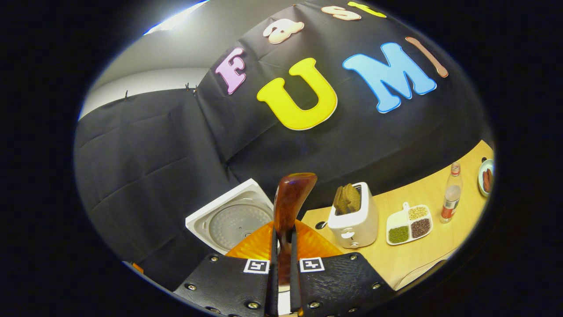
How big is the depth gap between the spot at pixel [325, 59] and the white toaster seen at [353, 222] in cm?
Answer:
14.2
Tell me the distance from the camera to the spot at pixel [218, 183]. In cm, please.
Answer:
97.2
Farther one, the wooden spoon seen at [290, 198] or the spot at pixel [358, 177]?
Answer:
spot at pixel [358, 177]
